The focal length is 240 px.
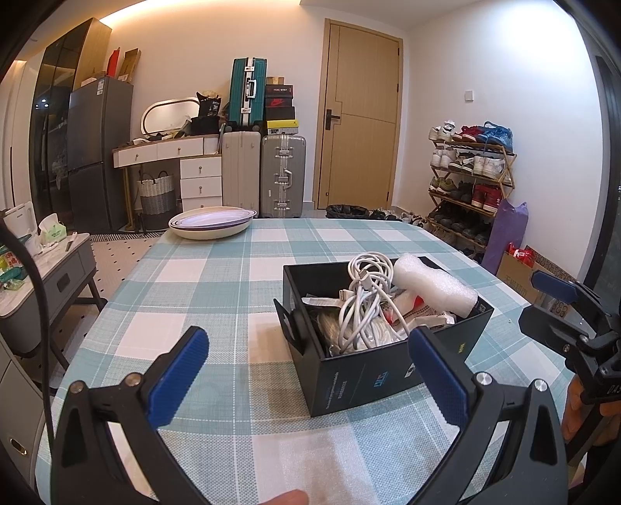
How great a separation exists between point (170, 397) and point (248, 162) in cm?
183.3

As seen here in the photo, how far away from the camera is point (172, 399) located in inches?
2.53

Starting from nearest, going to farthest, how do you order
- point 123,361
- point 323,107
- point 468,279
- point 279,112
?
point 123,361 < point 468,279 < point 279,112 < point 323,107

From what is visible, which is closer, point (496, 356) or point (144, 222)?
point (496, 356)

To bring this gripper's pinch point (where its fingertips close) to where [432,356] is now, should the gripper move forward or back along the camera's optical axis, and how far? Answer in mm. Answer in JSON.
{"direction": "back", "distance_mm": 48}

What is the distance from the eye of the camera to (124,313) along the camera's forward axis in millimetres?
228

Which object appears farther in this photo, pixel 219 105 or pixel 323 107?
pixel 323 107

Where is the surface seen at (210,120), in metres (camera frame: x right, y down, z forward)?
(-0.766, -1.071, 1.512)

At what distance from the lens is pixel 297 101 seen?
191.5 centimetres

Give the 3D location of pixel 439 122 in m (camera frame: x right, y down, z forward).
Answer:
(1.189, -1.242, 1.678)

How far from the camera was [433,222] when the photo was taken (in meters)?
1.70

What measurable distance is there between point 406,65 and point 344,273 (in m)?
2.90

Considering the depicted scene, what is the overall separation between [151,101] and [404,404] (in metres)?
2.66

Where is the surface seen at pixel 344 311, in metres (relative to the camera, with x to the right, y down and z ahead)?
(0.027, 0.040, 0.176)

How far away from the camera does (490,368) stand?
189 mm

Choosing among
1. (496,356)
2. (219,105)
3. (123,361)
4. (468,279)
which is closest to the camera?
(123,361)

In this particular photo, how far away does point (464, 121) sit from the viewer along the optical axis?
1.39 m

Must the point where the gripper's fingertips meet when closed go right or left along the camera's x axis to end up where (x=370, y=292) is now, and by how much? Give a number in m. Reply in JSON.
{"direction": "right", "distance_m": 0.048}

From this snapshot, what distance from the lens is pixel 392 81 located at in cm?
194.9

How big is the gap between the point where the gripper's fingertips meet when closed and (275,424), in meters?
0.10

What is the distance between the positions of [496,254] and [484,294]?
1.08 metres

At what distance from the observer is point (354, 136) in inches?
86.27

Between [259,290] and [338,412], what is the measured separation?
0.19 m

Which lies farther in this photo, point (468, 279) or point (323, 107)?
point (323, 107)

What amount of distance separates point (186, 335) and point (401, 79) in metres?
2.92

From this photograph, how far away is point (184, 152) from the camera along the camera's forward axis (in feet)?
4.98

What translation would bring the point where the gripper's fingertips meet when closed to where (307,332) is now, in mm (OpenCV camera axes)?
(-1, 13, 20)
